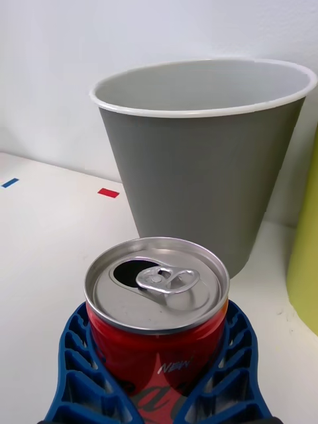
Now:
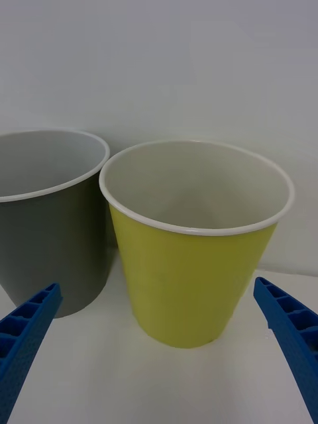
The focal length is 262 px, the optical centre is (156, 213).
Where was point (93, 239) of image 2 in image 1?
[265, 197]
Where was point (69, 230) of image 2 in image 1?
[251, 176]
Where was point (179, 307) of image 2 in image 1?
out of view
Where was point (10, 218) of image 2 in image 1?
[193, 147]
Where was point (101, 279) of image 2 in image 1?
[249, 252]
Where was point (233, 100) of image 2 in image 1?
out of view
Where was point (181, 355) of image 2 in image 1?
out of view
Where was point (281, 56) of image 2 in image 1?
out of view
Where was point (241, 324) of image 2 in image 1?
out of view
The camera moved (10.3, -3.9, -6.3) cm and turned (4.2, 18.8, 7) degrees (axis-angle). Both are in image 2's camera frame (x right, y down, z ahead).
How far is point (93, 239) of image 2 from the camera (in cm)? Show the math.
Same point in image 1: (265, 197)
Lens distortion: small
With the camera's turn undone = (265, 197) rotated by (-4.2, -18.8, -7) degrees = (172, 210)
Disparity in x = 172 - 93 = 79 px
Pixels from centre = 172 - 156 = 16 px
Depth = (focal length * move right - pixels from centre * move ahead) / disparity = (262 * 10.3 - 16 * (-6.3)) / 79 = (2698.6 - (-100.8)) / 79 = 2799.4 / 79 = 35.4 cm
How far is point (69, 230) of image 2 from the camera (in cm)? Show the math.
Same point in image 1: (251, 176)
Lens distortion: small
With the camera's turn undone = (251, 176) rotated by (-4.2, -18.8, -7) degrees = (157, 192)
Disparity in x = 157 - 69 = 88 px
Pixels from centre = 157 - 156 = 1 px
Depth = (focal length * move right - pixels from centre * move ahead) / disparity = (262 * 10.3 - 1 * (-6.3)) / 88 = (2698.6 - (-6.3)) / 88 = 2704.9 / 88 = 30.7 cm
